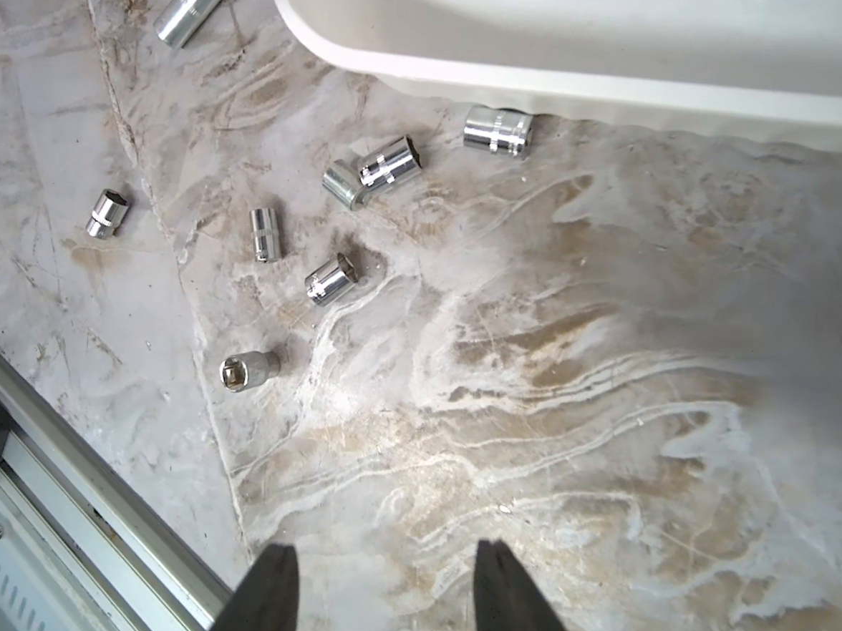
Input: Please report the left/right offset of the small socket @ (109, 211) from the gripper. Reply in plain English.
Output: 165 mm to the left, approximately.
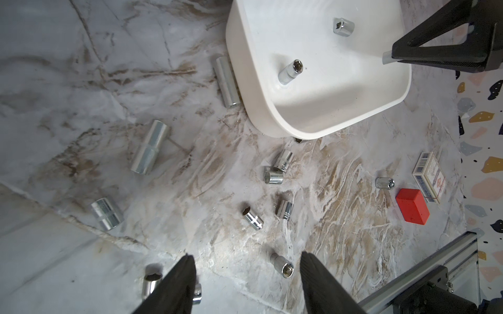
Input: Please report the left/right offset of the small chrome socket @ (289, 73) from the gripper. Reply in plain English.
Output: 48 mm to the right, approximately.
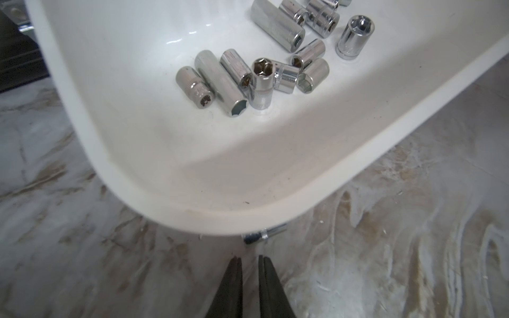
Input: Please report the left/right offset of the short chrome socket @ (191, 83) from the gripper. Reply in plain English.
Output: 40 mm to the left, approximately.
